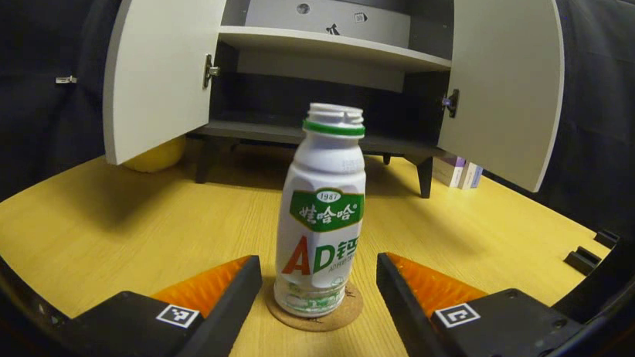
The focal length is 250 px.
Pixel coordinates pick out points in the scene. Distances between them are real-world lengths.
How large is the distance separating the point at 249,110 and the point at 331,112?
54.1 centimetres

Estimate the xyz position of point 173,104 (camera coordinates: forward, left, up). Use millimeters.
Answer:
(264, 185, 100)

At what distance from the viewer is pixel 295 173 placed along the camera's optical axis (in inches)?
6.18

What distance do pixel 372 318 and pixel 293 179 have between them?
19.5 cm

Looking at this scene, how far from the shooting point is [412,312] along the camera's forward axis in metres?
0.09

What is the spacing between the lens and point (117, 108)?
0.16m

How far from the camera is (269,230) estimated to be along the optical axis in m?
0.35

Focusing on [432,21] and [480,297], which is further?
[432,21]

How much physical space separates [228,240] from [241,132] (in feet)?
0.66

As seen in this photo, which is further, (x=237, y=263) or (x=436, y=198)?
(x=436, y=198)

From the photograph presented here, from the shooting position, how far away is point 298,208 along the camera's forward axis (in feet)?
0.52

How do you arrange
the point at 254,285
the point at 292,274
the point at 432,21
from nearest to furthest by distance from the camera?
the point at 254,285
the point at 292,274
the point at 432,21

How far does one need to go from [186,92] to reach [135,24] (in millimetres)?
163

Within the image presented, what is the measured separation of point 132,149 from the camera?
0.638 ft

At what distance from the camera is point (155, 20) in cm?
15.8

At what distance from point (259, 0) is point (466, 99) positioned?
0.62 meters

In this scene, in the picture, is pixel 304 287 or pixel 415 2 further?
pixel 415 2

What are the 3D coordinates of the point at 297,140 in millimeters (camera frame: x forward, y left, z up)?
(405, 33, 72)

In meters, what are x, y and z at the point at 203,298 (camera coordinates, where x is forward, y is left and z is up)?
(0.098, 0.054, -0.069)

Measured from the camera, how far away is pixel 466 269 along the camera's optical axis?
298 mm

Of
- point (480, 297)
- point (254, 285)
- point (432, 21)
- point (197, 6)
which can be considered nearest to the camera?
point (480, 297)

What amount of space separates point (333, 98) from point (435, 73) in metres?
0.29

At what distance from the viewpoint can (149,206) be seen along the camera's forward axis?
33.4 centimetres
